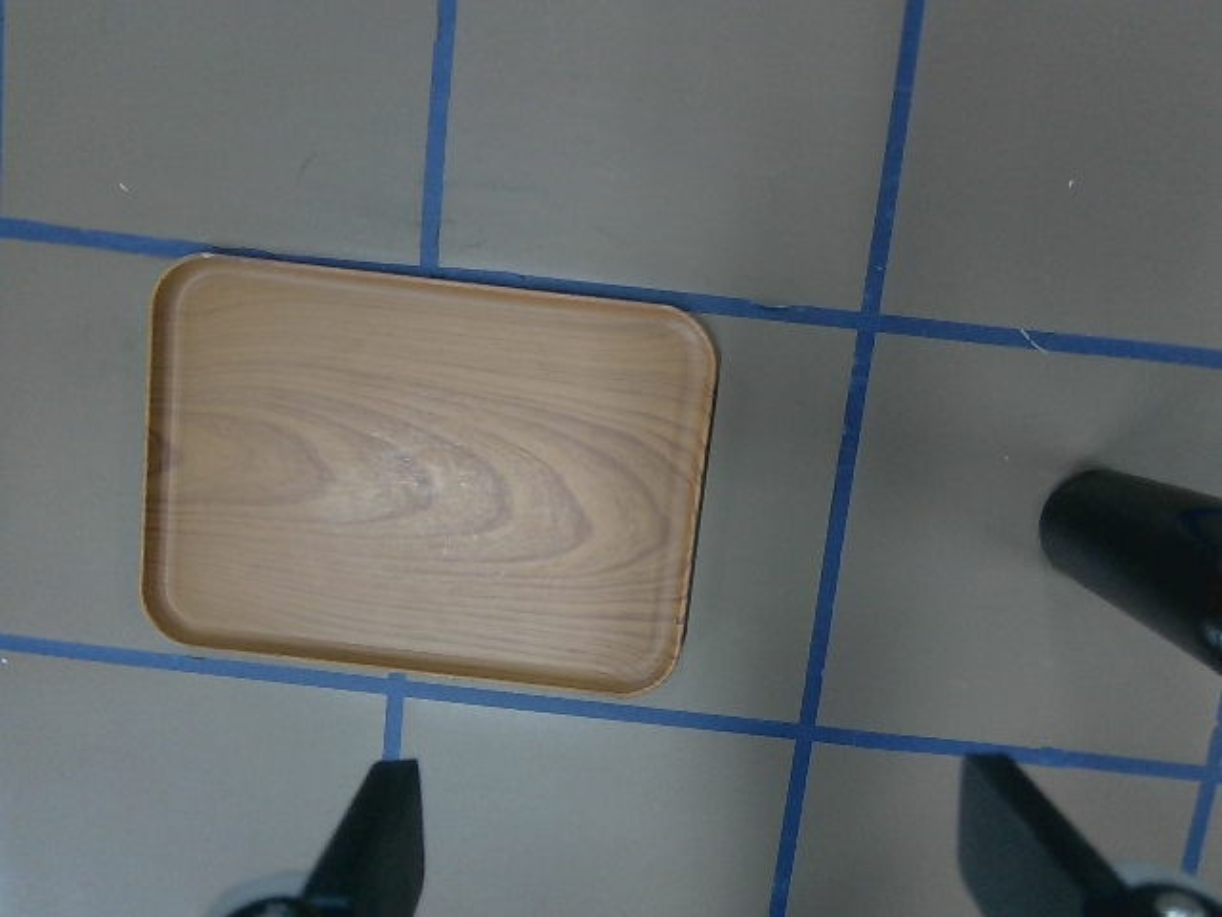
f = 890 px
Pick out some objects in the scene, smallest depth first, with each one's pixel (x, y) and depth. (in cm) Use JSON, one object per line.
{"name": "black cylinder", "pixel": [1152, 549], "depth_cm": 40.1}
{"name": "brown wooden tray", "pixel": [354, 467], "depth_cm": 50.6}

